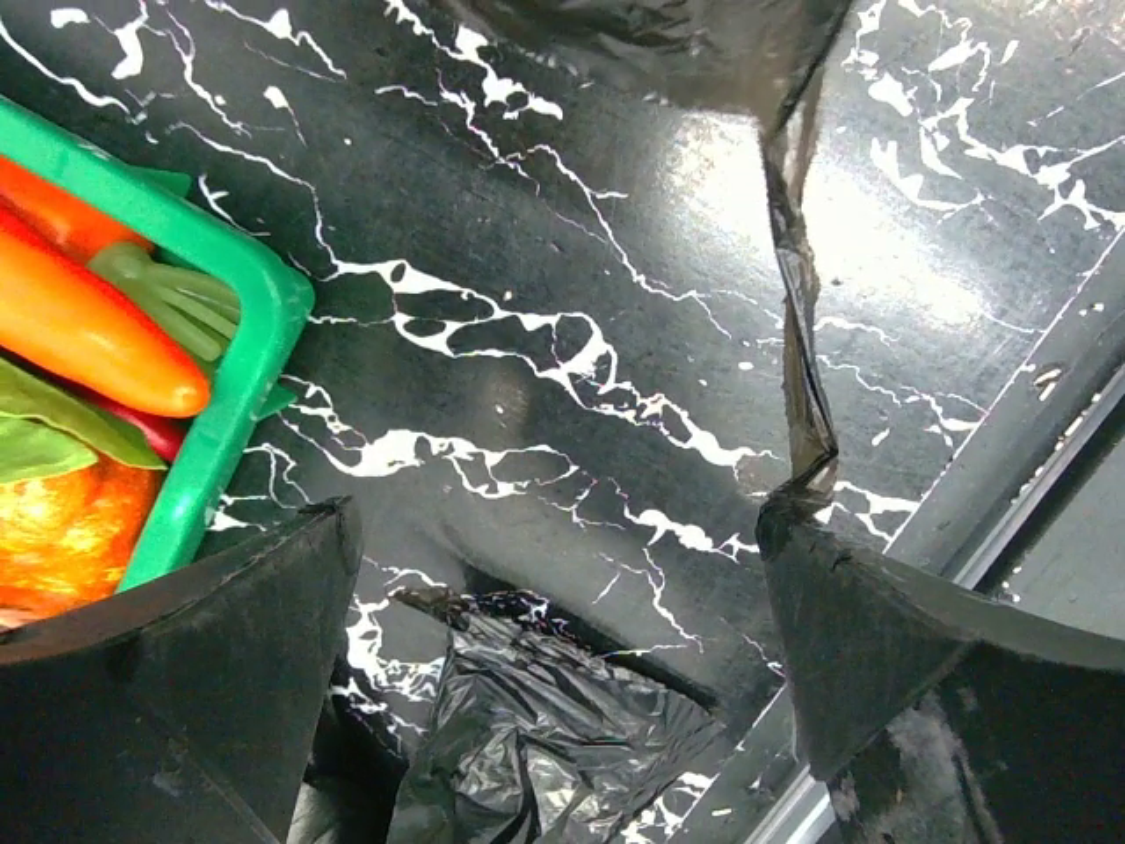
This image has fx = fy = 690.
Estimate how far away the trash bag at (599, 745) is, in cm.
26.9
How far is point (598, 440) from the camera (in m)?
0.243
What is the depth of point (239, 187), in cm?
22.5
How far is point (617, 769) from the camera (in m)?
0.269
